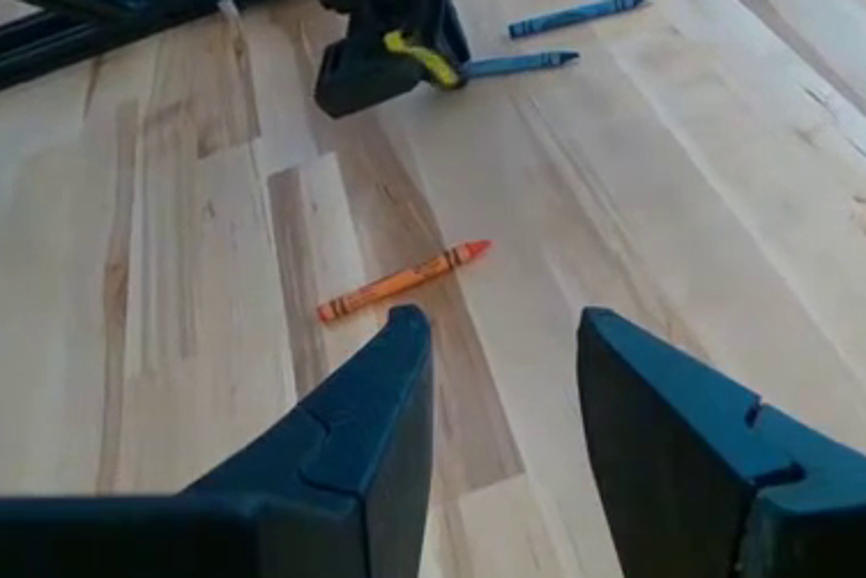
Input: Trimming one side off the image so that the grey crayon seen at (x=602, y=8) stays in, which side goes, the left or right?
A. right B. left
Output: B
Input: Suppose the wrist-camera picture is spun 180 degrees. Of the orange-red crayon seen at (x=392, y=284) or the grey crayon seen at (x=602, y=8), which ends up closer to the image's top?
A. the grey crayon B. the orange-red crayon
Output: B
Input: In this photo, which way should my eyes move to go from the grey crayon seen at (x=602, y=8) to the orange-red crayon seen at (x=392, y=284), right or left?
A. left B. right
Output: A
Input: Rotating the picture 90 degrees counterclockwise, which would sit farther right, the grey crayon seen at (x=602, y=8) or the orange-red crayon seen at (x=392, y=284)?
A. the grey crayon B. the orange-red crayon
Output: B
